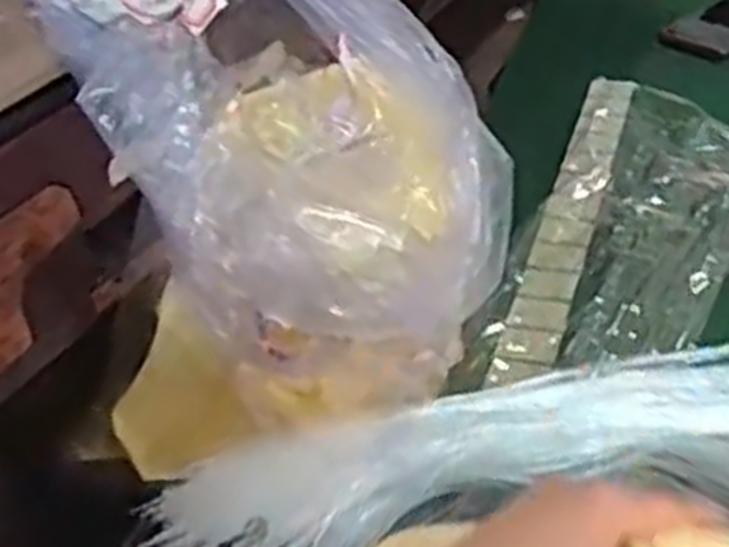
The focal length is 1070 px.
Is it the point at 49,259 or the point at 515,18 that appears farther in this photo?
the point at 515,18

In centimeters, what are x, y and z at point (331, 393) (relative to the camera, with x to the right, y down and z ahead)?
(-1.7, 6.6, 60.7)

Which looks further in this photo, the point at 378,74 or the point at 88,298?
the point at 378,74

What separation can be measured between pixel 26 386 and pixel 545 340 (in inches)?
12.08

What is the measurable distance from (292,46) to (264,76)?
0.165ft

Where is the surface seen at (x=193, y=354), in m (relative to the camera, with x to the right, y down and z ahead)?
(-0.087, 0.041, 0.571)

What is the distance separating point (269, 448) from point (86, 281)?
0.441ft

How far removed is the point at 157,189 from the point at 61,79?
0.251ft

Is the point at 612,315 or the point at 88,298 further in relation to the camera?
the point at 612,315

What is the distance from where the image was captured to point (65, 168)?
498 millimetres

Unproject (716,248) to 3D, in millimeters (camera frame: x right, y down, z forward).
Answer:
(243, -17, 723)

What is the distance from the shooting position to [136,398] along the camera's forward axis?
0.57 m

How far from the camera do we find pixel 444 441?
58.5 centimetres

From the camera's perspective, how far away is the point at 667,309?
0.68 meters

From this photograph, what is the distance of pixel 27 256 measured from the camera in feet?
1.62

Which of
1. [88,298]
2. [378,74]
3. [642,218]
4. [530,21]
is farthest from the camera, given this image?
[530,21]

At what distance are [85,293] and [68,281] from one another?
1.4cm

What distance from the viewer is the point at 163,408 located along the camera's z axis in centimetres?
58.1

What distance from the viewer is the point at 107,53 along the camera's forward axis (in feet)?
1.56

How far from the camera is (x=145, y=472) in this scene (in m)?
0.59

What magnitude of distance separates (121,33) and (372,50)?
5.87 inches

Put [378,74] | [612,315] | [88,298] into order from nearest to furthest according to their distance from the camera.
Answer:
[88,298]
[378,74]
[612,315]

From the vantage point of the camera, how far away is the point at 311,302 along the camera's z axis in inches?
19.89
